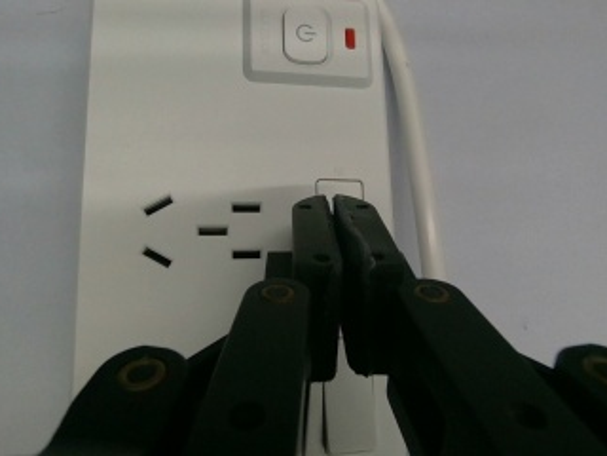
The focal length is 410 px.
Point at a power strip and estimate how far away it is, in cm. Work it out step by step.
Position in the image: (236, 116)
Endpoints: (84, 195), (389, 195)
Size in pixels = 389 - 84 = 305 px
Physical size ≈ 8.4 cm
Distance from the camera = focal length × physical size / size in pixels = 410 × 8.4 / 305 = 11.3 cm
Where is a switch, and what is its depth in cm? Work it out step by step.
Position in the image: (306, 21)
Endpoints: (283, 35), (329, 35)
Size in pixels = 329 - 283 = 46 px
Physical size ≈ 1.4 cm
Distance from the camera = focal length × physical size / size in pixels = 410 × 1.4 / 46 = 12.5 cm
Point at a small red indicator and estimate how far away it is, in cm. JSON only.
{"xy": [349, 38], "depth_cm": 12.4}
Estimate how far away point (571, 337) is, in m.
0.15
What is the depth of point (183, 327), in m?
0.11
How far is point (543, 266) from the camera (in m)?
0.15
